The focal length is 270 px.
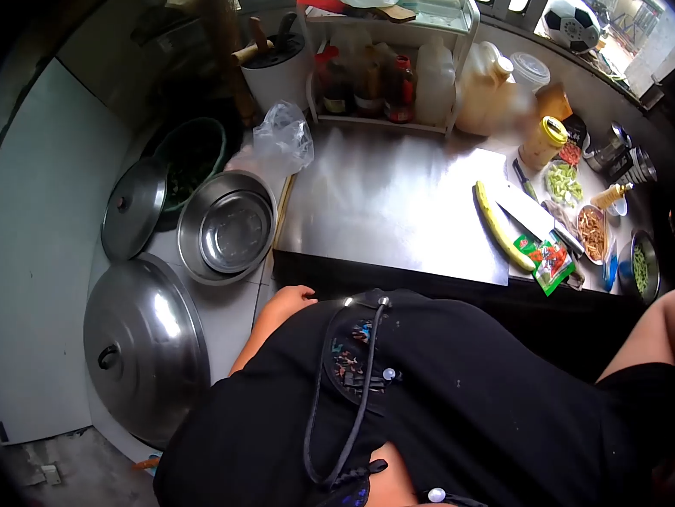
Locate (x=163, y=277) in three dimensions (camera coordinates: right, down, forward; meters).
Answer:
(-0.491, 0.062, 0.630)

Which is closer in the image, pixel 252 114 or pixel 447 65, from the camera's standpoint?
pixel 447 65

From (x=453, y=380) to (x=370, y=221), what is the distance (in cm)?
58.4

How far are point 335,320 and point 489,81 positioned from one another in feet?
2.073

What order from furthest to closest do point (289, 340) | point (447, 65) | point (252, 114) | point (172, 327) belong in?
point (252, 114)
point (172, 327)
point (447, 65)
point (289, 340)

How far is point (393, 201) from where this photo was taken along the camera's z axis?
3.429ft

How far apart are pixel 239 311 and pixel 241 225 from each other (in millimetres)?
219

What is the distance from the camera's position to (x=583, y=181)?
0.621 meters

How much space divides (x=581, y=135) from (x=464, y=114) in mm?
525

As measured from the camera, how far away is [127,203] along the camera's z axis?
0.671 m

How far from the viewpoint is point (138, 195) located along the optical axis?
66.9 centimetres

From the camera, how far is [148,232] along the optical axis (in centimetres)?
67.6

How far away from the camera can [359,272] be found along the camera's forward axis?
1100mm

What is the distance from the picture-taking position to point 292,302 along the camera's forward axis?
0.502 m

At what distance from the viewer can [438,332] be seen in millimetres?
222

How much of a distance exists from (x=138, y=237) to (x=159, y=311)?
27.6 centimetres

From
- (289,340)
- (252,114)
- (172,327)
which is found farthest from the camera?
(252,114)

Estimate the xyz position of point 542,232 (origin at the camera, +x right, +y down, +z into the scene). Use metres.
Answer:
(0.563, -0.063, 0.570)

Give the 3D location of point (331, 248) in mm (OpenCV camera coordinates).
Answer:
(-16, -14, 721)

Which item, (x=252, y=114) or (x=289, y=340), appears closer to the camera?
(x=289, y=340)

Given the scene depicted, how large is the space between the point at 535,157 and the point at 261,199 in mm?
785

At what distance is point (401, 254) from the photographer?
2.101 feet
